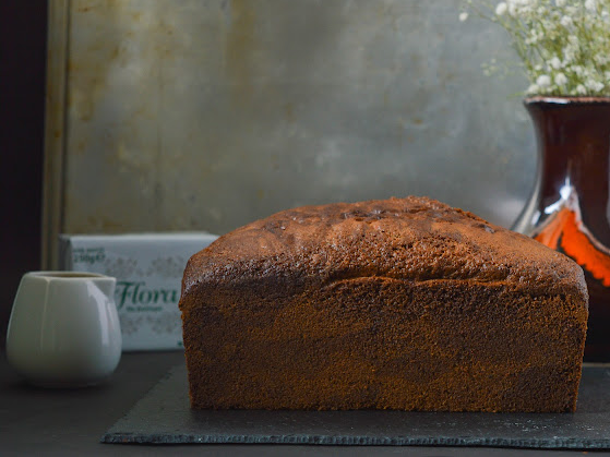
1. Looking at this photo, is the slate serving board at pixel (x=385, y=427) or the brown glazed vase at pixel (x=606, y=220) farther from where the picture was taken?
I'd go with the brown glazed vase.
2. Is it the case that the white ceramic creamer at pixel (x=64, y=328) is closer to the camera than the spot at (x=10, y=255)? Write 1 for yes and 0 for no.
1
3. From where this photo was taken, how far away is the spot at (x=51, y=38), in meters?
The depth is 0.833 m.
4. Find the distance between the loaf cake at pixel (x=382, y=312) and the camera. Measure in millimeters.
Roughly 594 mm from the viewpoint.
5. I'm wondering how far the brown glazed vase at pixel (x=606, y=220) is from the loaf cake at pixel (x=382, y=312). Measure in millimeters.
Around 173 mm, point to point.
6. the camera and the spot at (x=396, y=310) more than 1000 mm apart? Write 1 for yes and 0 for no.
0
